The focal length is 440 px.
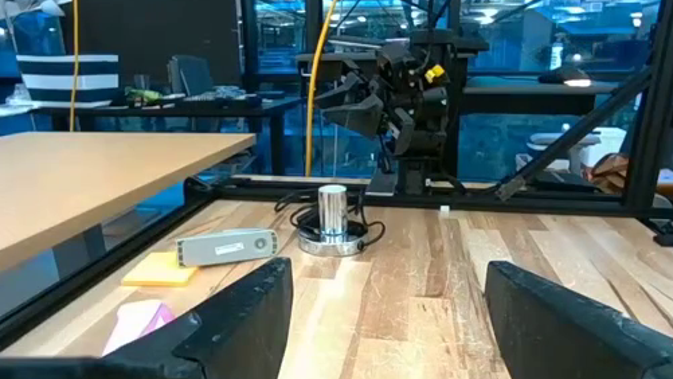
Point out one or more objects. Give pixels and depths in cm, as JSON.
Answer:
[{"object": "socket", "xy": [332, 214], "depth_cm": 58.9}]

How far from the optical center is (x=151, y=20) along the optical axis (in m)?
2.478

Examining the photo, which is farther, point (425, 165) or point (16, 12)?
point (16, 12)

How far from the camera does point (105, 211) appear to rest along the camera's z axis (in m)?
0.603

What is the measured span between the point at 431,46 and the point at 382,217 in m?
0.271

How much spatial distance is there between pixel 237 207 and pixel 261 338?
2.333 ft

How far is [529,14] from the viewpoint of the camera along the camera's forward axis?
236.1 centimetres

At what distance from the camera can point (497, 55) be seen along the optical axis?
2.443 metres

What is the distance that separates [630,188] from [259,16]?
2.388m

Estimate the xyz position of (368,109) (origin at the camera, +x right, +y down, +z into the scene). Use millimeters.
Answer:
(44, -108, 592)

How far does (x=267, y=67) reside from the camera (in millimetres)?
2693

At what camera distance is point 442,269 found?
524mm

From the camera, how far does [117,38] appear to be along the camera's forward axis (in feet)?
8.268

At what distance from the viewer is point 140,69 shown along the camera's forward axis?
2556mm

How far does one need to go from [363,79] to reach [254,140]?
57.0 centimetres

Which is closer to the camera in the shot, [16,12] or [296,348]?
[296,348]

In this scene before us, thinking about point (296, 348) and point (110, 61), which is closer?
point (296, 348)

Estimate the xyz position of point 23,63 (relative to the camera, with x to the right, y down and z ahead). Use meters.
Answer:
(-1.667, -0.667, 2.337)
